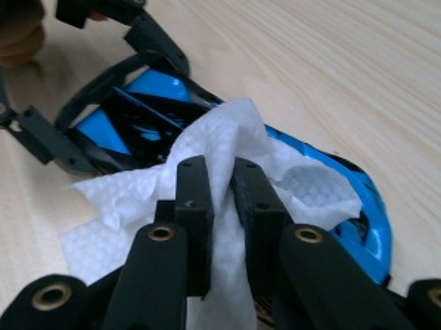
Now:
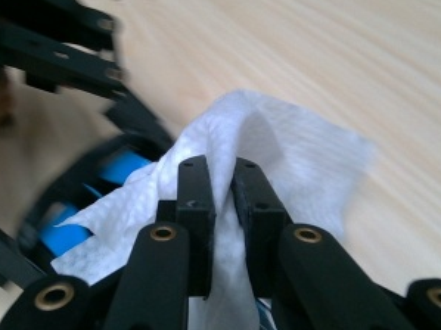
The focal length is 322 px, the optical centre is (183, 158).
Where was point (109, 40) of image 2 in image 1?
moved
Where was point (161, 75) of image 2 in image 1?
[187, 32]
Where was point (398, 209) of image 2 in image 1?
[398, 129]
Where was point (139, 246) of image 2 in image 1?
on the gripper
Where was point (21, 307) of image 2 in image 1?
on the gripper
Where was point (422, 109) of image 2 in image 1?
[421, 55]
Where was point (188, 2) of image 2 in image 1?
out of view
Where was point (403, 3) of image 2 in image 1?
out of view
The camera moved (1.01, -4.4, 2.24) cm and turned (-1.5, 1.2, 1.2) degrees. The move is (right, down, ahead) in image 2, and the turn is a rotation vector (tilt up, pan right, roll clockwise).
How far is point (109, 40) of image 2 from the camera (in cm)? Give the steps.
Same point in image 1: it moved, so can't triangulate
Estimated depth ≈ 14.3 cm
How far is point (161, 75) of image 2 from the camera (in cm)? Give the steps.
Same point in image 1: (187, 32)
Lens distortion: small
Without the rotation = (187, 32) rotated by (1.5, -1.2, -1.2) degrees = (178, 22)
Parallax in y = 22 - 75 = -53 px
Pixels from centre = 22 - 158 = -136 px
Depth = (focal length * move down - pixels from centre * move ahead) / parallax = (322 * (-4.4) - (-136) * 2.24) / (-53) = (-1416.8 - (-304.64)) / (-53) = -1112.16 / (-53) = 21.0 cm
